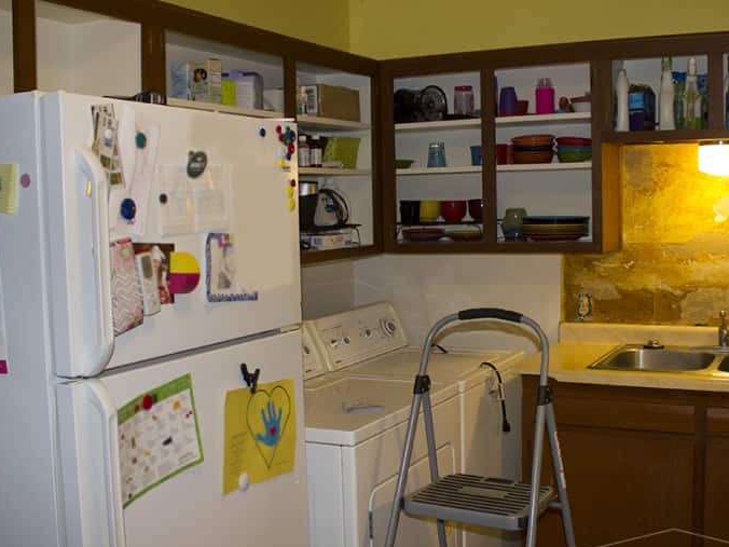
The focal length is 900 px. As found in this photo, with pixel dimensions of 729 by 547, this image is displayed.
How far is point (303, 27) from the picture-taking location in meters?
3.88

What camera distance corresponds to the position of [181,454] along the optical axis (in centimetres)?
196

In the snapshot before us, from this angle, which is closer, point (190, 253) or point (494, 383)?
point (190, 253)

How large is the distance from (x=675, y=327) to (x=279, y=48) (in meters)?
1.98

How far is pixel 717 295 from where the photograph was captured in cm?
367

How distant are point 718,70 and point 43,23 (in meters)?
2.34

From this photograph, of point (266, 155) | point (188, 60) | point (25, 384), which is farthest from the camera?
point (188, 60)

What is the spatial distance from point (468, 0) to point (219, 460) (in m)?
2.63

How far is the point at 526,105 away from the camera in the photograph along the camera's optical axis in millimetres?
3765

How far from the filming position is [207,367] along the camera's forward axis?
2.04 m

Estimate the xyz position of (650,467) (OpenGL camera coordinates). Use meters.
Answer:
(1.03, -0.70, -3.18)

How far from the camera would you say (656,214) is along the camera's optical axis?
374cm

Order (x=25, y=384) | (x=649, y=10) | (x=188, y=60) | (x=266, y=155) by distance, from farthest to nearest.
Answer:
(x=649, y=10) > (x=188, y=60) > (x=266, y=155) > (x=25, y=384)

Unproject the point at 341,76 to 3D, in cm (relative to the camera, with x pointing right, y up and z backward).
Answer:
(-10, 84, -381)

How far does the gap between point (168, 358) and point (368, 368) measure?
162 centimetres

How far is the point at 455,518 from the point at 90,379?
1145 millimetres

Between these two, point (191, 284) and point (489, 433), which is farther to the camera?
point (489, 433)

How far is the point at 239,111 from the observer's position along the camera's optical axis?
2993 mm

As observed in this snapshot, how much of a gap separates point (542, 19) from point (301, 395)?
88.1 inches

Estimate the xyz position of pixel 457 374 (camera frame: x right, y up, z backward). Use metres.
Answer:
(0.34, -0.37, -3.28)

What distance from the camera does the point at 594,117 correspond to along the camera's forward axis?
347 centimetres

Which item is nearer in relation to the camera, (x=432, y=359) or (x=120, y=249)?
(x=120, y=249)

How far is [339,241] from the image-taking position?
3600mm
